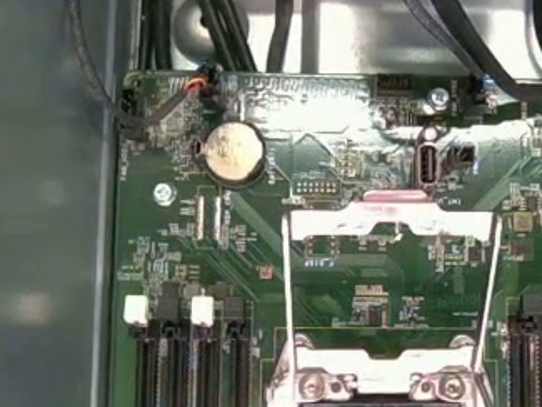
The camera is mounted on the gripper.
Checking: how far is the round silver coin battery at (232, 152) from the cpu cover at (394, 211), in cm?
5.8 centimetres
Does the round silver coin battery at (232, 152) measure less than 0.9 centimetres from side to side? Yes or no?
no
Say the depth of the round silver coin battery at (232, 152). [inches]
8.8 inches
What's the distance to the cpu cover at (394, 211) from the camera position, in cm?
22.5 centimetres
